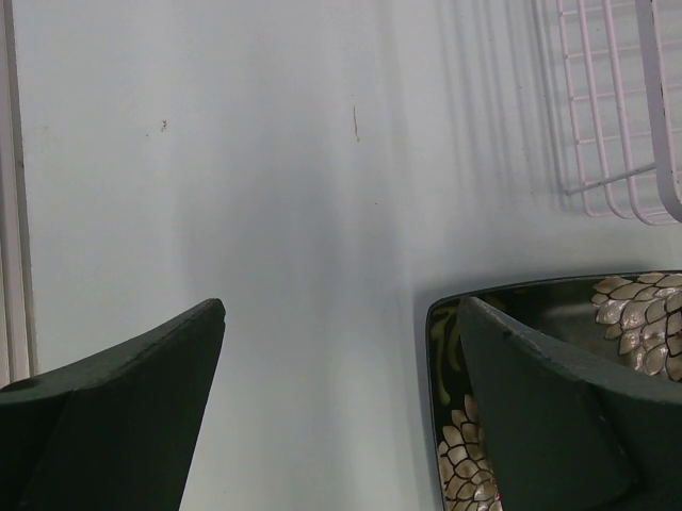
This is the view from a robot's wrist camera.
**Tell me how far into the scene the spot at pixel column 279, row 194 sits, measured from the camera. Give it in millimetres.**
298 mm

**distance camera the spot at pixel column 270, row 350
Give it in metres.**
0.296 m

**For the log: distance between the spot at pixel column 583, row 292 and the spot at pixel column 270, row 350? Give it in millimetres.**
220 mm

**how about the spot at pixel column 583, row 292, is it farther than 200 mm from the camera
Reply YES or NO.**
YES

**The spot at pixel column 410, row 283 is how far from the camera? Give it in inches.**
11.7 in

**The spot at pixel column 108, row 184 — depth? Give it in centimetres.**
29.6 cm

